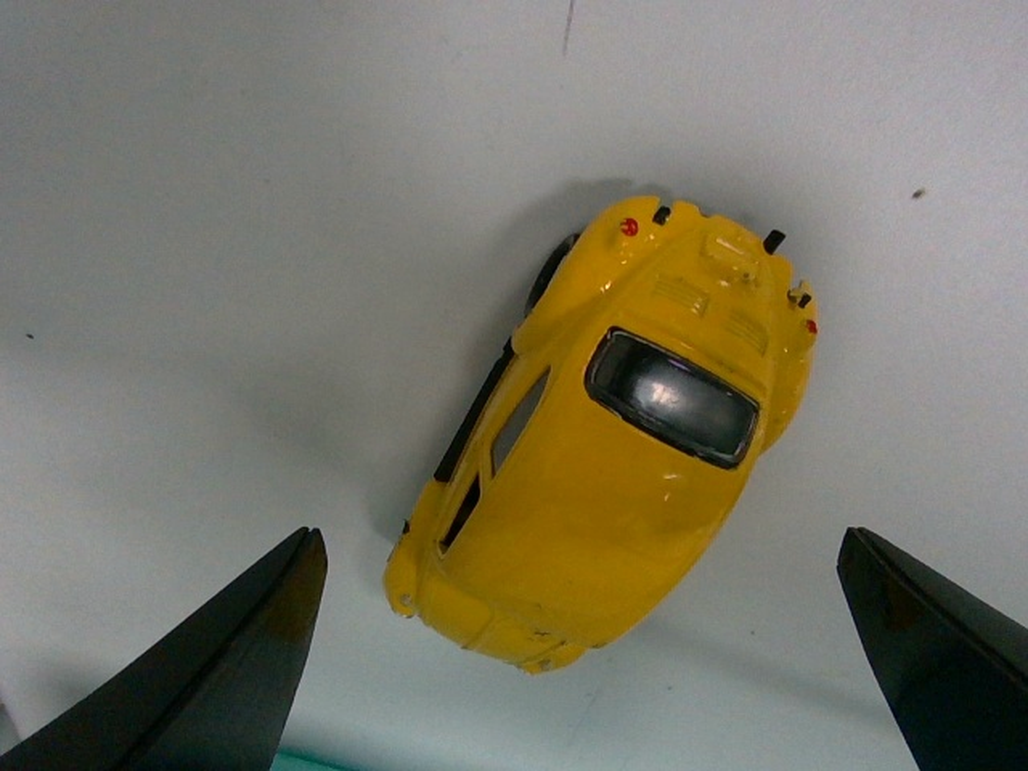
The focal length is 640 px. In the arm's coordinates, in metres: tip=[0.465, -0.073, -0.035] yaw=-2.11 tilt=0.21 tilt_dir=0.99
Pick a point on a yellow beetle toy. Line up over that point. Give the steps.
Yellow beetle toy: at (619, 458)
Where the gripper would land: (569, 529)
Gap right in the image ≈ 0.007 m
Gap up in the image ≈ 0.016 m
Image right, in the arm's axes = (cos(yaw), sin(yaw)) = (cos(-2.11), sin(-2.11)) = (-0.513, -0.858)
Image up, in the arm's axes = (-sin(yaw), cos(yaw)) = (0.858, -0.513)
Move = gap right × image right + gap up × image up = 0.007 × (-0.513, -0.858) + 0.016 × (0.858, -0.513) = (0.010, -0.014) m
Goal = tip + move = (0.465, -0.073) + (0.010, -0.014) = (0.475, -0.087) m
Length of the move = √(0.010² + (-0.014)²) = 0.017 m
Lined up already (within 0.02 m)? 0.017 < 0.02, so yes
